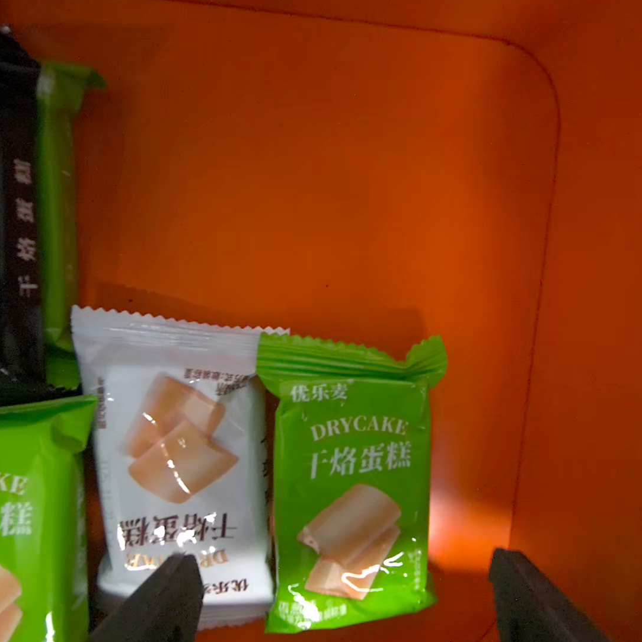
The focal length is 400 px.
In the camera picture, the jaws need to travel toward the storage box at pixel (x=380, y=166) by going up.
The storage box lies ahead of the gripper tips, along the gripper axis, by 0.07 m.
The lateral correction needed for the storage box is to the right.
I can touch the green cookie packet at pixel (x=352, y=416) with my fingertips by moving 0.00 m to the right, 0.02 m up and 0.03 m forward.
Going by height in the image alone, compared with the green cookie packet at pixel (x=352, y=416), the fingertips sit lower.
